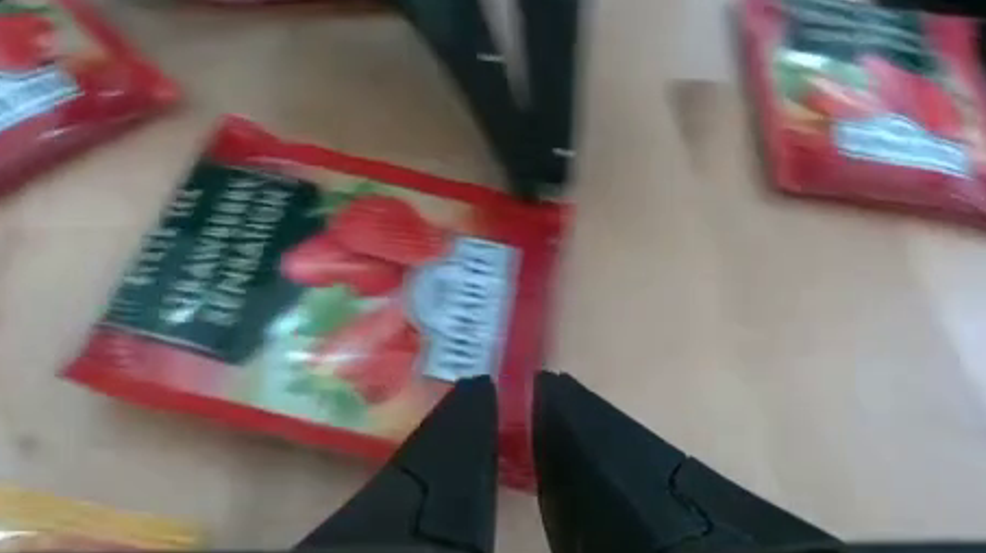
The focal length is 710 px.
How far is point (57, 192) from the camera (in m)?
0.138
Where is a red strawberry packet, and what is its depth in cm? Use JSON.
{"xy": [334, 286], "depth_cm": 13.2}
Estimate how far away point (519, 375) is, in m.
0.127
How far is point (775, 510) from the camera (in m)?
0.064
